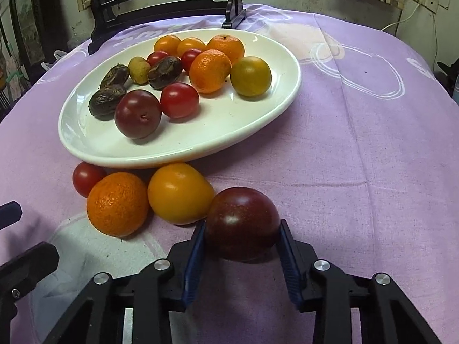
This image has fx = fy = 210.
### So to get the white oval plate at [207, 130] to the black wooden stand at [160, 8], are we moving it closer to the camera or farther from the camera?
Farther.

### In this wrist photo, which way must the black wooden stand at [160, 8] be shifted sideways to sit at the horizontal centre?
Right.

### Find the red tomato at [88, 178] in the image. Is the dark plum at [241, 223] to the right or left of it?
Right.

